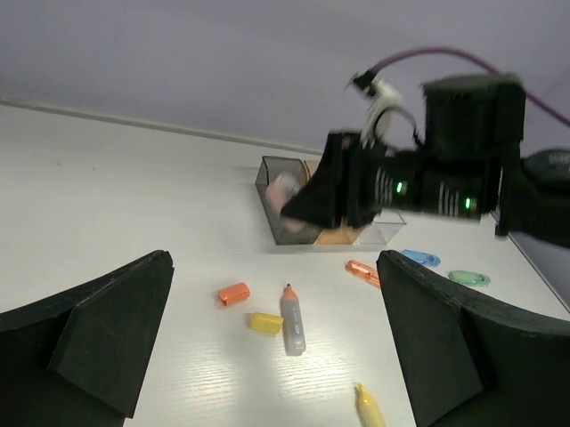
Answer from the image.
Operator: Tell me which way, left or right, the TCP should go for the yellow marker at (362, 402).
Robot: Right.
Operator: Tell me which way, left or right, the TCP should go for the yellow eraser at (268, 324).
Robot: Left.
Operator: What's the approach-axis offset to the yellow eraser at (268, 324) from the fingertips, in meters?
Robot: 0.097m.
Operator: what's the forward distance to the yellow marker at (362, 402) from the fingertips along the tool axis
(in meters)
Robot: 0.011m.
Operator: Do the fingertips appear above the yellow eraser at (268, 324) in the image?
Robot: Yes.
